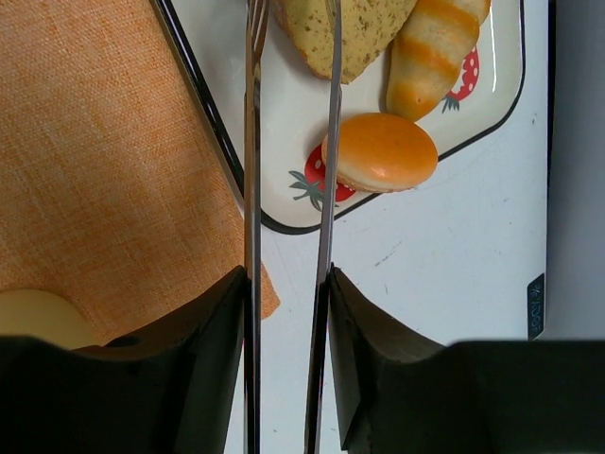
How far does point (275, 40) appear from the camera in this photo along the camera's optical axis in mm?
225

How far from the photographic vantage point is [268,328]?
296mm

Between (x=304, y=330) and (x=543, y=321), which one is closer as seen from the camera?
(x=304, y=330)

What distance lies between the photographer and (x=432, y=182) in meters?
0.328

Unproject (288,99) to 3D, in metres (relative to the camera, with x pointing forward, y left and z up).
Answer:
(0.241, 0.009, 0.087)

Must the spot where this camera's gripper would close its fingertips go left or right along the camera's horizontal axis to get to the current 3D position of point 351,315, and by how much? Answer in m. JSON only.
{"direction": "right", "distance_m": 0.019}

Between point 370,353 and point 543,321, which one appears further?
point 543,321

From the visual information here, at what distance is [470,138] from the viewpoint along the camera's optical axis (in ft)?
1.007

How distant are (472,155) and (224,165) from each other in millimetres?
237

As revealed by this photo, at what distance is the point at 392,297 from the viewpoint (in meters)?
0.353

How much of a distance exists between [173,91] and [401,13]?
0.491 feet

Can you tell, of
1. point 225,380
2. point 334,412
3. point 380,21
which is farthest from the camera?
point 334,412

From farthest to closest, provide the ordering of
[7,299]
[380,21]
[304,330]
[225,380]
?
[304,330], [380,21], [7,299], [225,380]

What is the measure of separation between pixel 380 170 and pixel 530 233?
0.961ft

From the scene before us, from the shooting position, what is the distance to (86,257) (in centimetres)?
21.0

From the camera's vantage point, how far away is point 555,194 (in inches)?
16.84

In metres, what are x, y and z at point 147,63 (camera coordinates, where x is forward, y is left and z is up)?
(0.188, 0.079, 0.086)

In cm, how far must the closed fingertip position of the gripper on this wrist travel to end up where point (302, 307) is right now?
16.3

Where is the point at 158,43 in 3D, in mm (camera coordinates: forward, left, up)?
(187, 74, 97)

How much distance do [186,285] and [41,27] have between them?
152mm

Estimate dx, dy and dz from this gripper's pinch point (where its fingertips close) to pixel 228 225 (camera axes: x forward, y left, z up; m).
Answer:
(0.083, 0.040, 0.021)

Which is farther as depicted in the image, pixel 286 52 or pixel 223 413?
pixel 286 52

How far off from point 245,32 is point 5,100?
0.127 meters

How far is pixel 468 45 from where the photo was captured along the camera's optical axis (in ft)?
0.815

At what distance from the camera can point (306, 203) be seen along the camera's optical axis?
269mm

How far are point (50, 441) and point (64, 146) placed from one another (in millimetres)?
189

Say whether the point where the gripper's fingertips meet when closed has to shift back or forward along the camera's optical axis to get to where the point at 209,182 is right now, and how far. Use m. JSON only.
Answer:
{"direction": "forward", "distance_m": 0.070}
